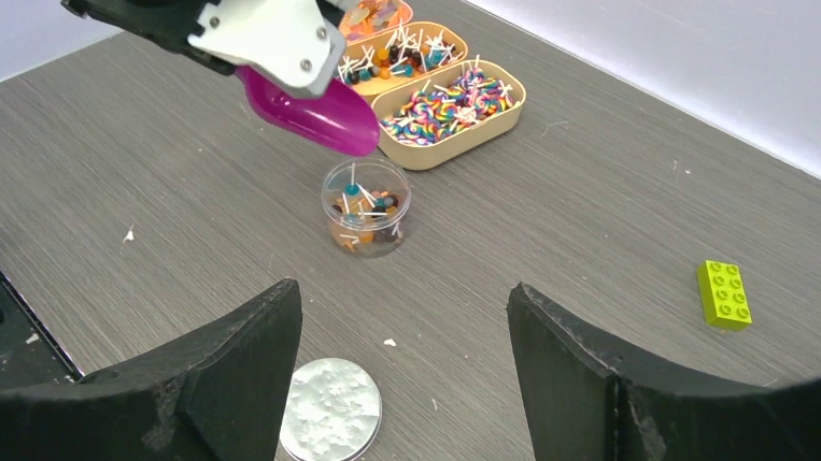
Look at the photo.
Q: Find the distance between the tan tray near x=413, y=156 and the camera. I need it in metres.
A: 0.504 metres
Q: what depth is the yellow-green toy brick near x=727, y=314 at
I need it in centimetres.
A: 42.5 centimetres
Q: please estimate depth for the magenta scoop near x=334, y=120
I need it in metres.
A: 0.386 metres
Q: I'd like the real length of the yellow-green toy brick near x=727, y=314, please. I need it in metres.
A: 0.067 metres
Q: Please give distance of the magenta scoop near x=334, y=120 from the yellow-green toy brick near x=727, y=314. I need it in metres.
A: 0.396 metres
